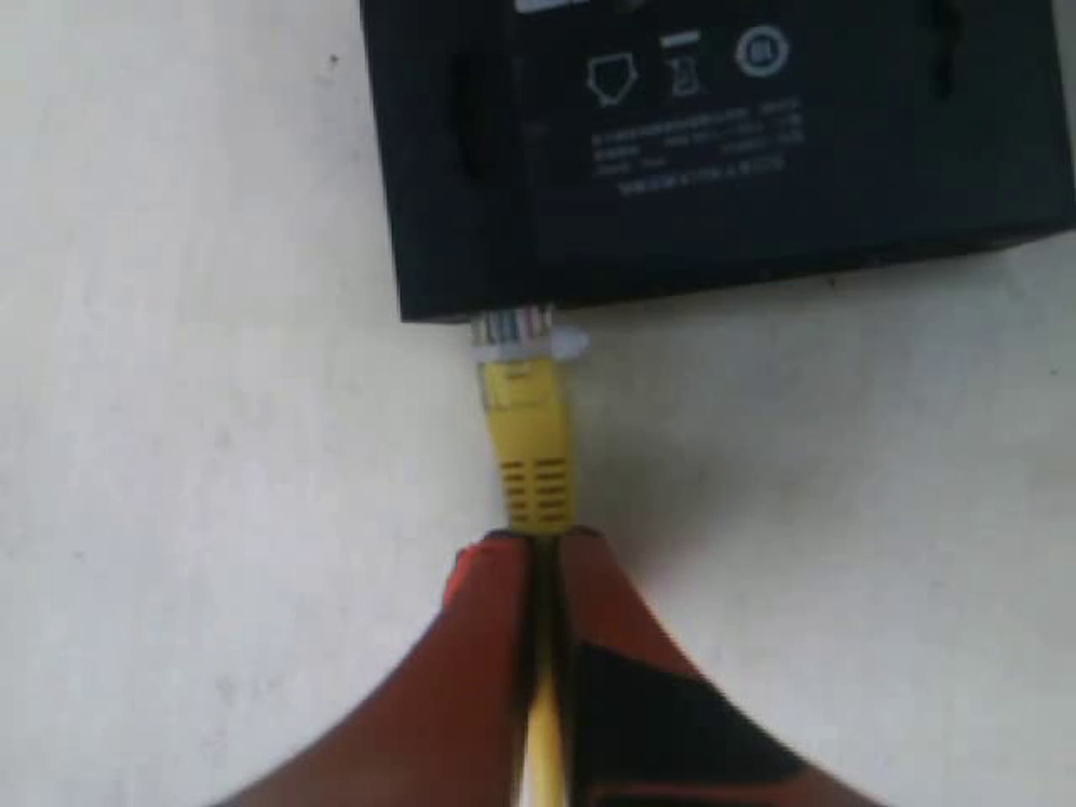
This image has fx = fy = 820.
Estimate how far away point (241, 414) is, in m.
0.138
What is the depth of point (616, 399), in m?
0.126
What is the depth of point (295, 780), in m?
0.061
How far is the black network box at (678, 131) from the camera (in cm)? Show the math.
Actual size ≈ 7.9 cm
Endpoints: (382, 161), (1062, 93)
Size in pixels = sqrt((1062 - 382)^2 + (161 - 93)^2) = 683 px
Depth = focal length * actual size / size in pixels = 820 * 7.9 / 683 = 9.5 cm
